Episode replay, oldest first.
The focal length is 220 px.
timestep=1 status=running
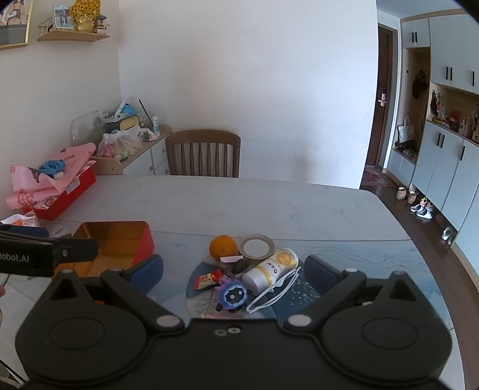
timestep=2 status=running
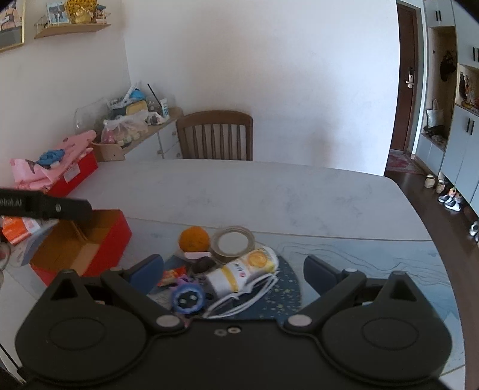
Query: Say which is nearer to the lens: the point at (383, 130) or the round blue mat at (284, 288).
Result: round blue mat at (284, 288)
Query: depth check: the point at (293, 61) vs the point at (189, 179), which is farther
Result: point at (293, 61)
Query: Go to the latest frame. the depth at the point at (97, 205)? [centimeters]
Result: 55.7
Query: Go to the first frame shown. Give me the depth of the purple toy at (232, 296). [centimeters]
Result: 32.1
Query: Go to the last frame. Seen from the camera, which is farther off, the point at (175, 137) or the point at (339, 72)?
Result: point at (175, 137)
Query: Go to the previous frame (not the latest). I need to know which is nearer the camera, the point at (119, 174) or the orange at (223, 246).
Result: orange at (223, 246)
